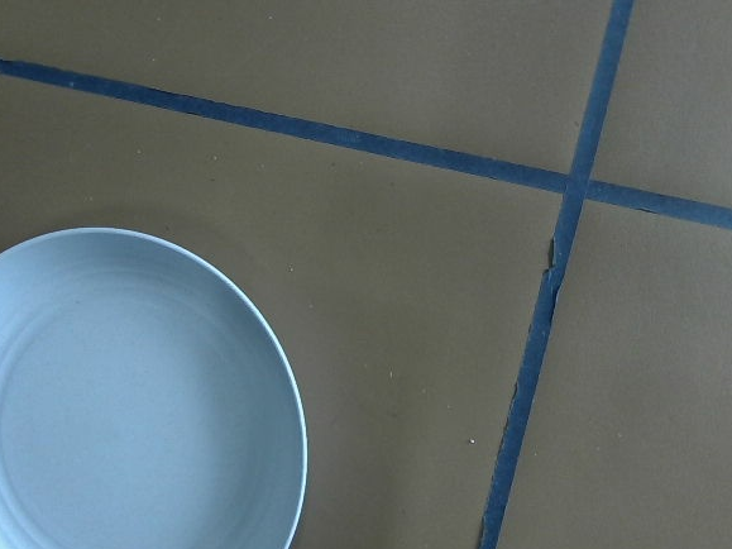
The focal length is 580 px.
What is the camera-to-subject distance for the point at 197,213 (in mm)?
327

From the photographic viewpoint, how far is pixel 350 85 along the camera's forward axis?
31.7 centimetres

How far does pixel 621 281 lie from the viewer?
0.300m

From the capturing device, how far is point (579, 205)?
302 millimetres

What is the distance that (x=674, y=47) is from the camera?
0.297 m

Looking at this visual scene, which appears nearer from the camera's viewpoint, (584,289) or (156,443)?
(584,289)

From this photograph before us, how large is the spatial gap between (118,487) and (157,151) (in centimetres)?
19.0

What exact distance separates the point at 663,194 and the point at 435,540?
0.215m

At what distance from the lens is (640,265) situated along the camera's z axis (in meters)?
0.299

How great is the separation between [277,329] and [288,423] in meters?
0.051

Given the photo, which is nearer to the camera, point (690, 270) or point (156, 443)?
point (690, 270)

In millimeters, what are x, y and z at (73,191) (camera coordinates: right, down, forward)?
(-169, -48, 336)

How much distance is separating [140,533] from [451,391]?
18.9cm

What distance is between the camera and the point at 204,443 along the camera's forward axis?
320 mm

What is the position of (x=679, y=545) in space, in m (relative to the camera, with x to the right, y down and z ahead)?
(0.158, 0.137, 0.297)

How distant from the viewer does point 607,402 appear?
30.1 centimetres

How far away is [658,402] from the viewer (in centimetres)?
29.8

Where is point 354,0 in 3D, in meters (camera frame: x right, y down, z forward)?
(-0.006, -0.149, 0.316)

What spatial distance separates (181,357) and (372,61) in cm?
19.2

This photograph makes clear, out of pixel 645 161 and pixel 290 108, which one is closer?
pixel 645 161

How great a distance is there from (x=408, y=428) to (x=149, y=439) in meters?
0.144
